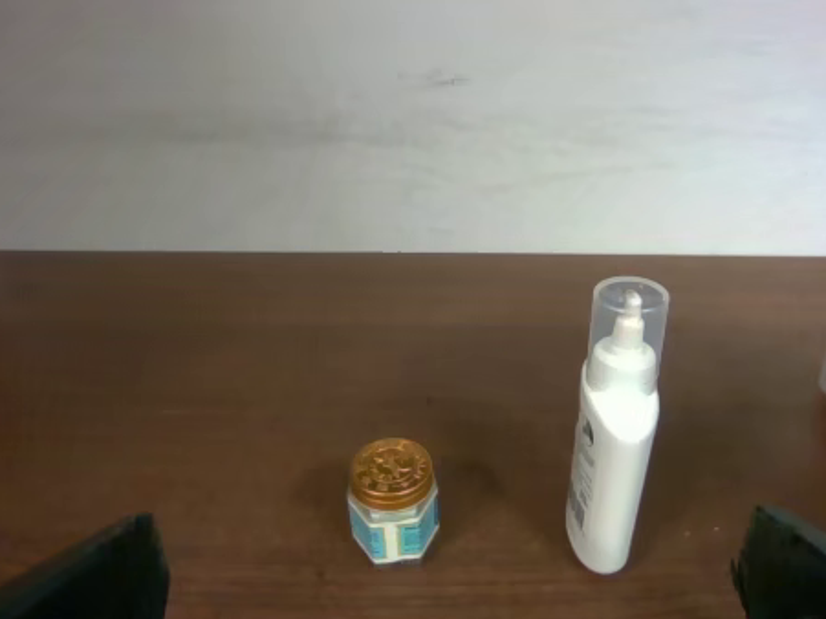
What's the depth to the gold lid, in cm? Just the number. 27.4
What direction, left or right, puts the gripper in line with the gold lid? left
